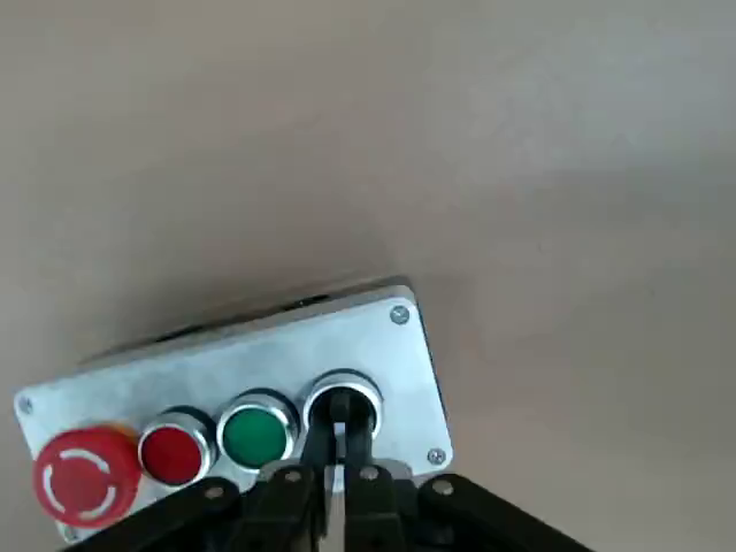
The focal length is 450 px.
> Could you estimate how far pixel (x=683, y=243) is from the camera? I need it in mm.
218 mm
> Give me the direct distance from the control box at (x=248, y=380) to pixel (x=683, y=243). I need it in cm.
21.4 cm
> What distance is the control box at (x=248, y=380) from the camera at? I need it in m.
0.166 m
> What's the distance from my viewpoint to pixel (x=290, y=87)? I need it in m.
0.217 m
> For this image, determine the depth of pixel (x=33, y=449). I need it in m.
0.175 m
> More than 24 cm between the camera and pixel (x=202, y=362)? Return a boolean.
false
